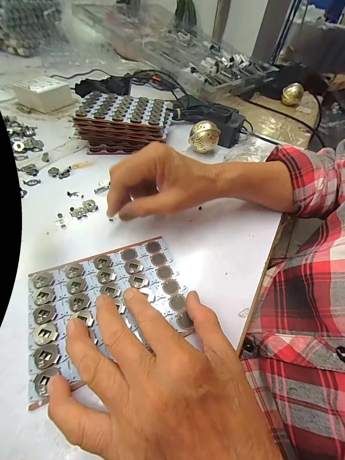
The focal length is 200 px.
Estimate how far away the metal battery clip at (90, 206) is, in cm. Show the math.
Edge pixels: (82, 205), (97, 206)
Actual size ≈ 2.1 cm
Size in the image = √((97 - 82)² + (206 - 205)²) = 15 px
Distance = focal length × actual size / size in the image = 200 × 2.1 / 15 = 28.0 cm
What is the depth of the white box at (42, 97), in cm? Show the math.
Edge pixels: (15, 94), (71, 94)
Actual size ≈ 13.2 cm
Size in the image = 71 - 15 = 56 px
Distance = focal length × actual size / size in the image = 200 × 13.2 / 56 = 47.1 cm
